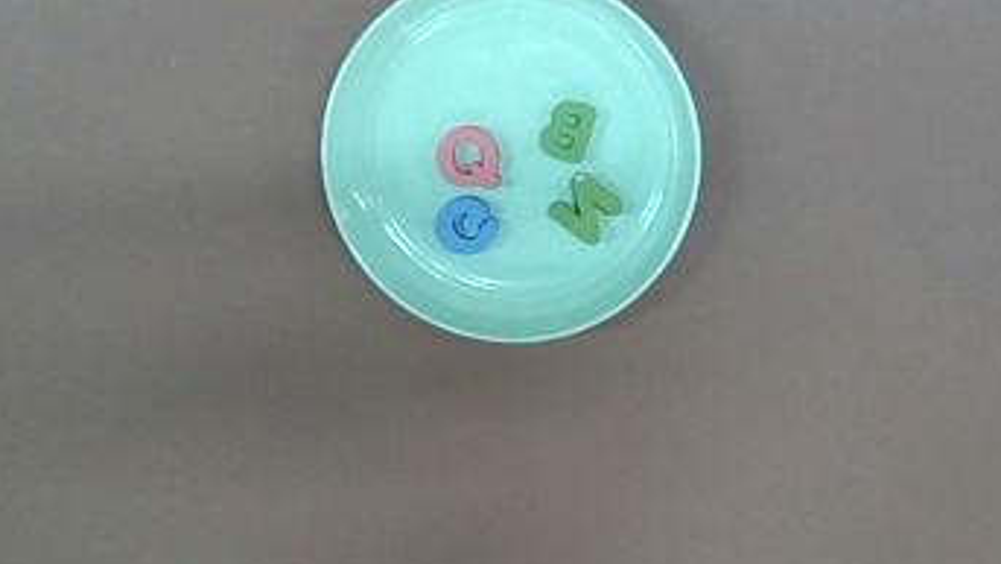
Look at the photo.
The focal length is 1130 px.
The pale mint green plate measures 0.20 m across.
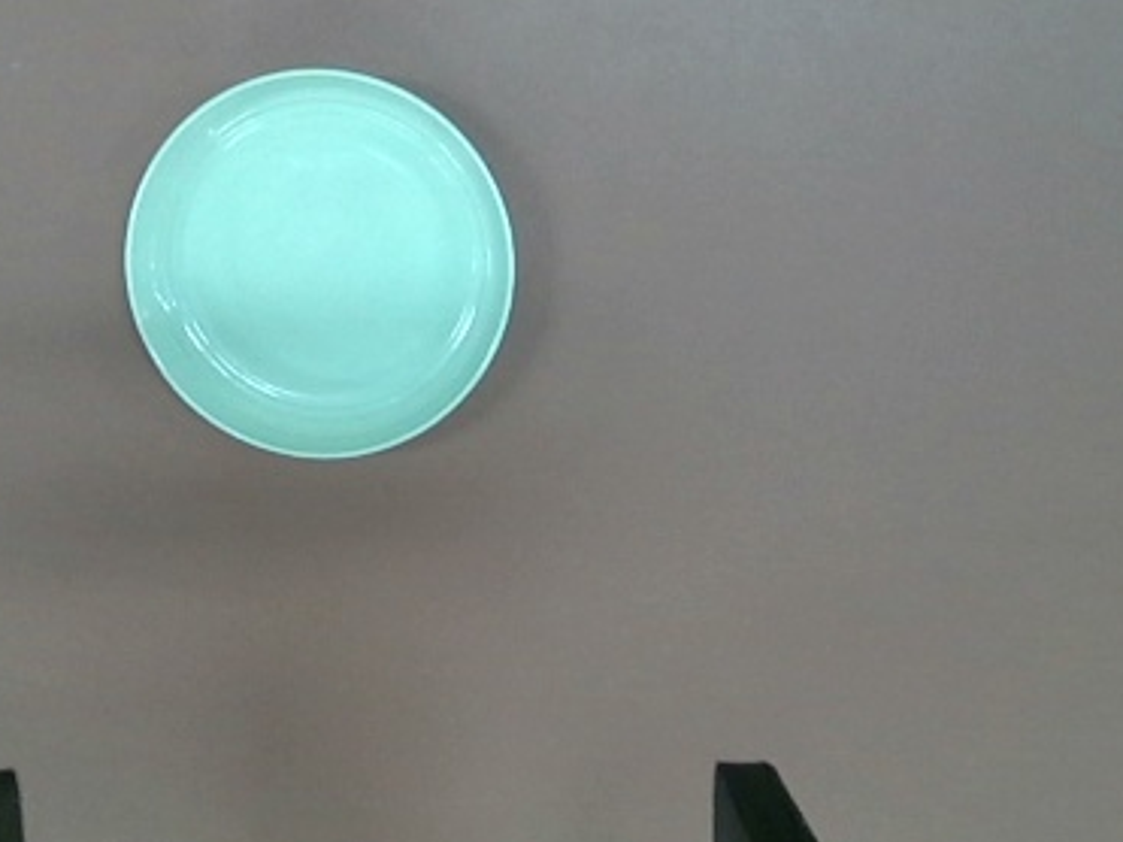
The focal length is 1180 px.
The mint green plate measures 0.20 m across.
